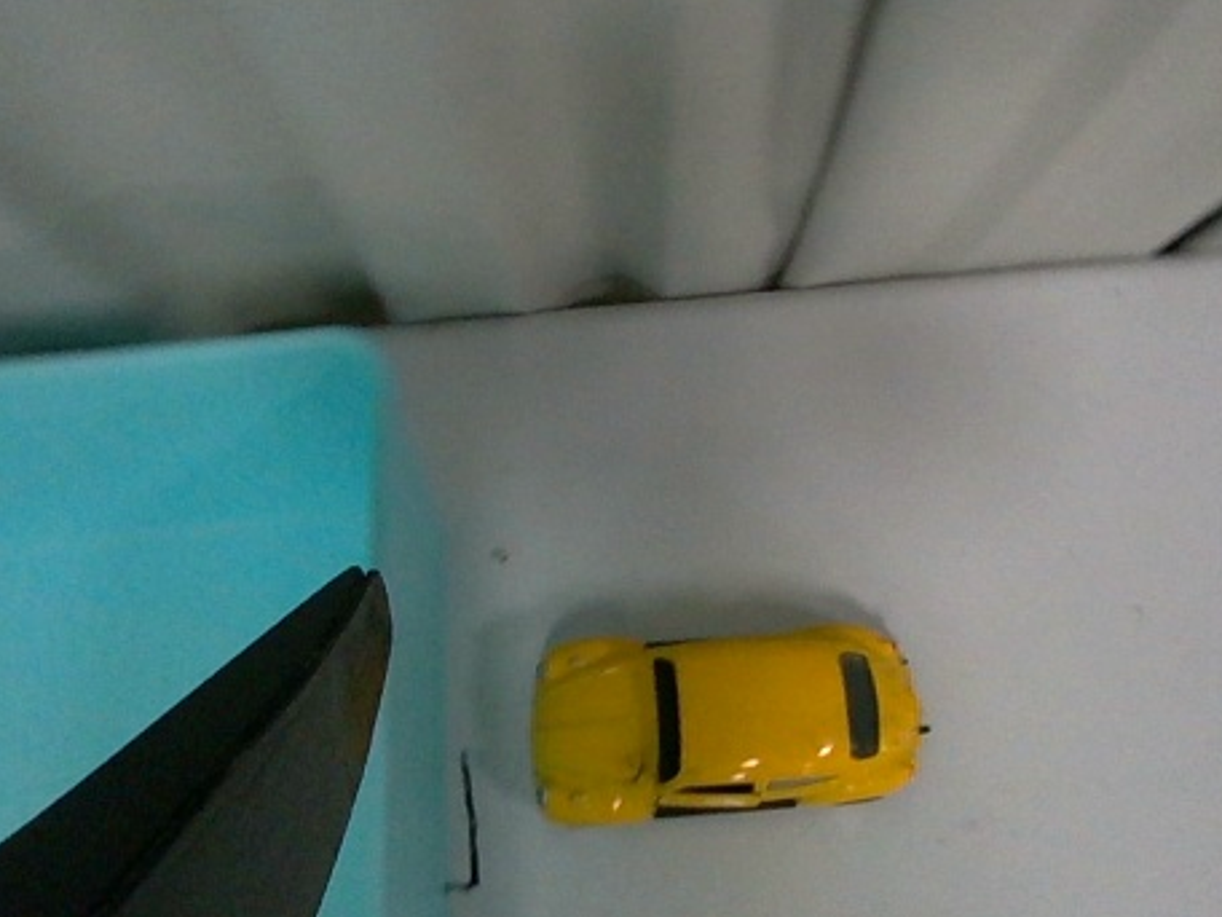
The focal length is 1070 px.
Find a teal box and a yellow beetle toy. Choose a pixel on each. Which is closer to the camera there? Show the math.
Teal box: at (92, 575), depth ≈ 30.2 cm
Yellow beetle toy: at (724, 722), depth ≈ 25.9 cm
Depths: 25.9 < 30.2
Answer: yellow beetle toy
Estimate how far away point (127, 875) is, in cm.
6.3
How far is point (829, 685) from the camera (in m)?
0.267
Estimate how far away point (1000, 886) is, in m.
0.282
